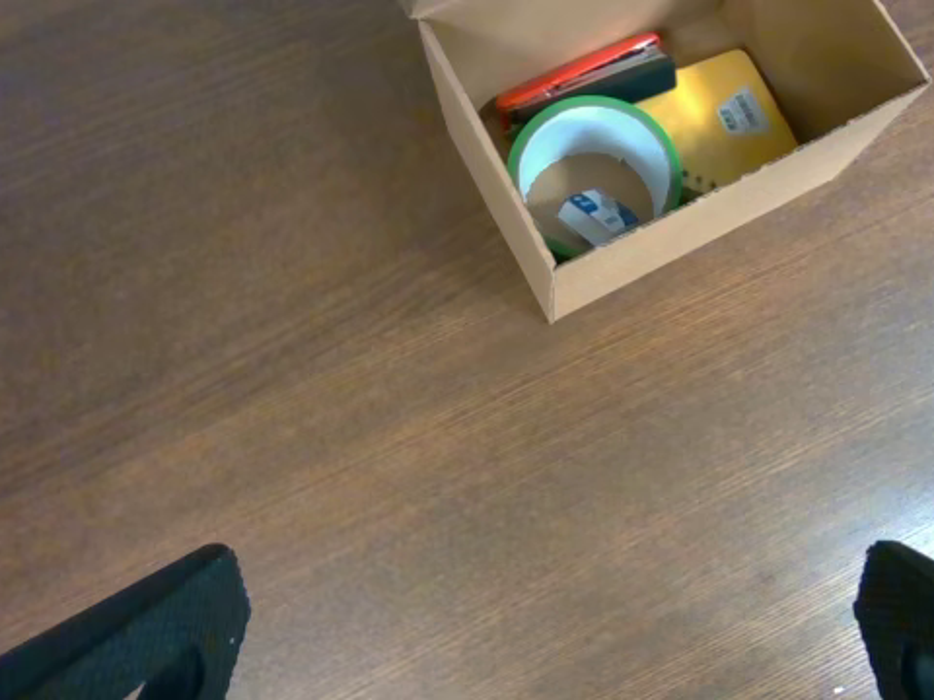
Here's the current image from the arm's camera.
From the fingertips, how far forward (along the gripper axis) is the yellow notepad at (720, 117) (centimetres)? ~31.2 centimetres.
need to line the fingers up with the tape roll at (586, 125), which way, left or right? Right.
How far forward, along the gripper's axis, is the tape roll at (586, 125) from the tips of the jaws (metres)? ~0.293 metres.
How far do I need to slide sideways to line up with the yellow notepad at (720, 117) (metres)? Right by 0.092 metres.
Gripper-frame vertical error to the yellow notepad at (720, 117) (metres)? Up by 0.034 metres.
